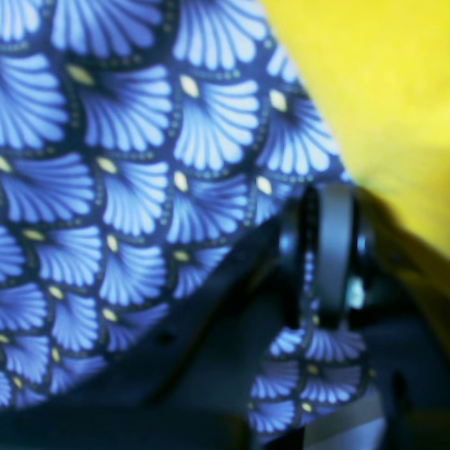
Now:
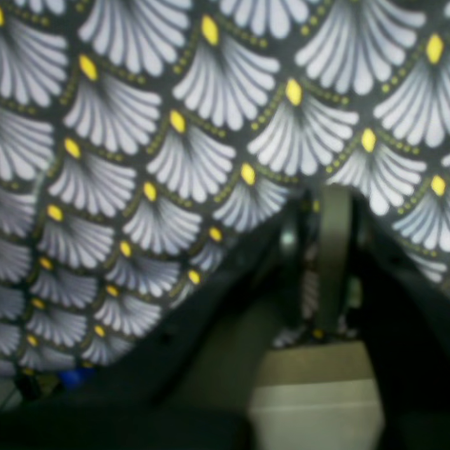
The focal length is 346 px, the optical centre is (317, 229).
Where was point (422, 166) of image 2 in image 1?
hidden
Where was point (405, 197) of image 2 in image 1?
hidden
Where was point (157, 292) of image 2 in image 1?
out of view
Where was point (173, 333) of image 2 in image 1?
on the gripper
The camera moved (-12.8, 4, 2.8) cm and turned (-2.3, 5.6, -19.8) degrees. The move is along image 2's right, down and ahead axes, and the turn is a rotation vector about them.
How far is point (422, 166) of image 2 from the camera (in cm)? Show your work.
Match in image 1: hidden, so can't triangulate
Estimated depth ~ 10.4 cm
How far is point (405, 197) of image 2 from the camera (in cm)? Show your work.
Match in image 1: hidden, so can't triangulate
Estimated depth ~ 11.0 cm
